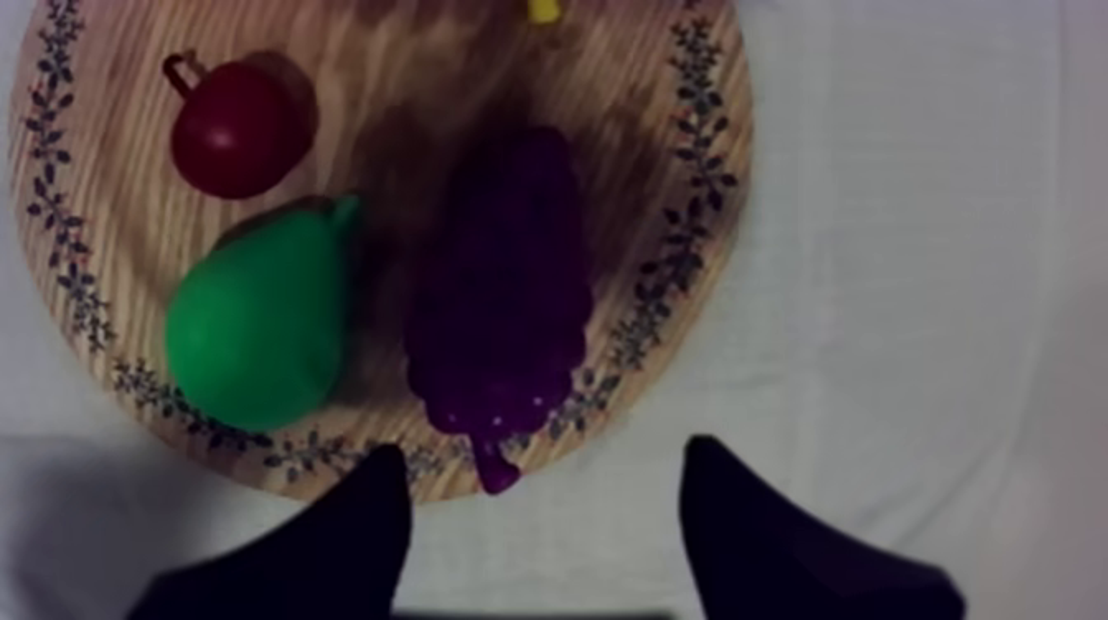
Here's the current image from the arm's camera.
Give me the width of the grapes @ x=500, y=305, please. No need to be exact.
Probably around 6 centimetres.

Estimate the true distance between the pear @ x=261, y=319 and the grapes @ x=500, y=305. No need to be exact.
Roughly 8 centimetres in a straight line.

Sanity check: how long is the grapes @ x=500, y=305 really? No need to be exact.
I'd put the grapes @ x=500, y=305 at 11 centimetres.

